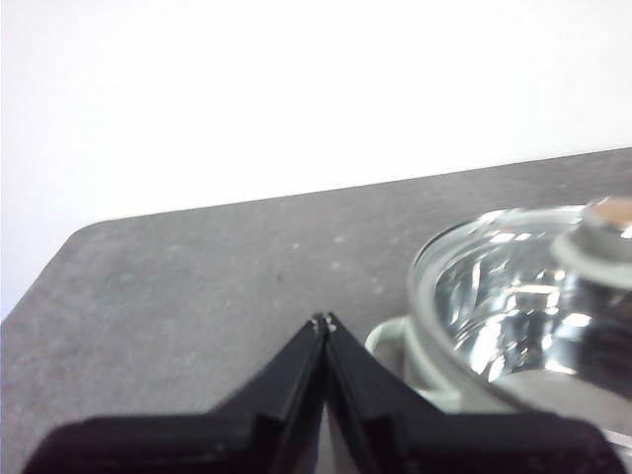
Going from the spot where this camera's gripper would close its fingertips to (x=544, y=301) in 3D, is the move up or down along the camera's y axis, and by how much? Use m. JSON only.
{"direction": "down", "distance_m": 0.026}

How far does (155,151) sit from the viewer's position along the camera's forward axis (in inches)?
28.72

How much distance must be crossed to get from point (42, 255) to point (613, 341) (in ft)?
2.723

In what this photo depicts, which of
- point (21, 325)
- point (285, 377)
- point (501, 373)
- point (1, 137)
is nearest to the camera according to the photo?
point (285, 377)

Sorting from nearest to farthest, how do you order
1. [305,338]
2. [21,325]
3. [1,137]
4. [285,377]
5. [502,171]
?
[285,377] → [305,338] → [21,325] → [1,137] → [502,171]

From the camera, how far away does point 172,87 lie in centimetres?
69.1

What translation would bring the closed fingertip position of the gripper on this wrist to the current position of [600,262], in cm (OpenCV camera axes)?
(15.6, -1.3, 12.2)

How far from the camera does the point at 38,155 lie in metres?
0.704

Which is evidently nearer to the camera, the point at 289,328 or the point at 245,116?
the point at 289,328

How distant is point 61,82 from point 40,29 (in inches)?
2.90

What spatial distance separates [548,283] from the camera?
36.7 centimetres

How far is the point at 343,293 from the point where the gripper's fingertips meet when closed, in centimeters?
39.2

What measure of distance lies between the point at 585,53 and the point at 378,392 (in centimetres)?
87.5

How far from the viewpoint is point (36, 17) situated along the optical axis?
0.621 m

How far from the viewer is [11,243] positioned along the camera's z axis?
0.759 metres

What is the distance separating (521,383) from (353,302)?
0.191 metres

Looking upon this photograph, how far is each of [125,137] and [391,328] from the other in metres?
0.593

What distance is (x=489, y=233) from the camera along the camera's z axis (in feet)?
1.178

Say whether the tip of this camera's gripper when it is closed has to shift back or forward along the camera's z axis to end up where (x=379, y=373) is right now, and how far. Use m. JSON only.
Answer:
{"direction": "back", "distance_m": 0.039}

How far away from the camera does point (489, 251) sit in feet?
1.179

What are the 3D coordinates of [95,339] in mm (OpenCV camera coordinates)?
(-248, 111, 490)

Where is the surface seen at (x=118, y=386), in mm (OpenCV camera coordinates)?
(-193, 141, 426)

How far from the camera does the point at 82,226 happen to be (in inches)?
30.07

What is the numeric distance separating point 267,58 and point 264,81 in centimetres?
3.4

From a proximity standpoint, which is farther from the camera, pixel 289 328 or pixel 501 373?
pixel 289 328

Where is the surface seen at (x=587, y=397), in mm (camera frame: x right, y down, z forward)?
(213, 129, 364)

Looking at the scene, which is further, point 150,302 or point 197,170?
point 197,170
